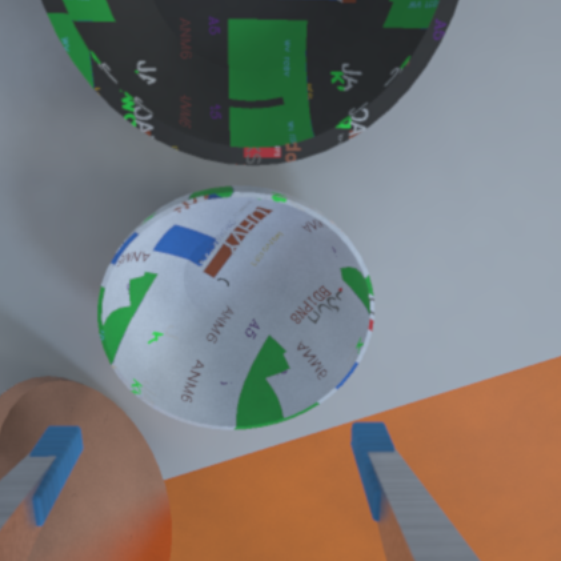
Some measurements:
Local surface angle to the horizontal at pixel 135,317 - 52°
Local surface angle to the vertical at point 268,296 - 90°
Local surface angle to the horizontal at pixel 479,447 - 0°
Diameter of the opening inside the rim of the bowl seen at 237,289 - 0.081 metres
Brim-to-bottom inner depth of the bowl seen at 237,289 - 0.030 metres
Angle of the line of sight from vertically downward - 28°
